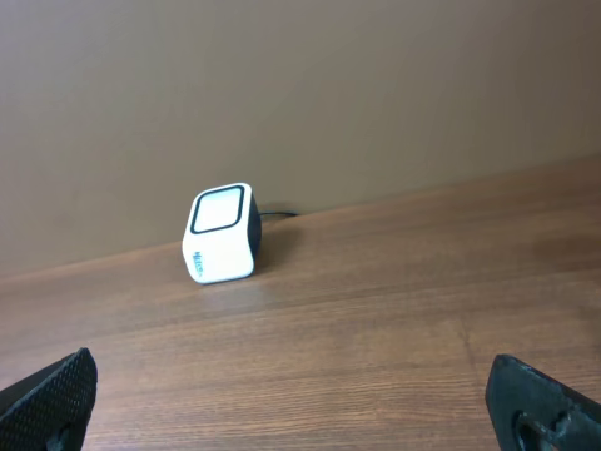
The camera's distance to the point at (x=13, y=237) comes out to 71.3 centimetres.
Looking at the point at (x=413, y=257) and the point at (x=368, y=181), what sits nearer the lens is the point at (x=413, y=257).
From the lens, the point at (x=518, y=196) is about 52.9 centimetres away.
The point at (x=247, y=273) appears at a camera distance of 51.8 centimetres.
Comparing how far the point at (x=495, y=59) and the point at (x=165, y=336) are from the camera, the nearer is the point at (x=165, y=336).
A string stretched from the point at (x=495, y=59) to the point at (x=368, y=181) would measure 23.1 centimetres.
